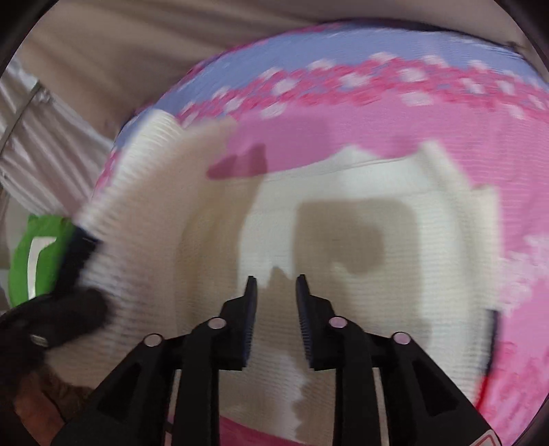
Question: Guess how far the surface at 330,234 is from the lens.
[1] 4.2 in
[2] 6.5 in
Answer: 2

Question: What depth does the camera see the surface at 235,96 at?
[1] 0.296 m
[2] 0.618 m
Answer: 1

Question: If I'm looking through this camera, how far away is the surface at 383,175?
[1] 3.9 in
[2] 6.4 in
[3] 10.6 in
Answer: 2

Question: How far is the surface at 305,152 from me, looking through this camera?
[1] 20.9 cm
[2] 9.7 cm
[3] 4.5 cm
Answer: 1

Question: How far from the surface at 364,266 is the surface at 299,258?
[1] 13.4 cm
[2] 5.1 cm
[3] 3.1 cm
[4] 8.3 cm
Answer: 2

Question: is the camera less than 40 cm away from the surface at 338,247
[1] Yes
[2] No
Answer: 1

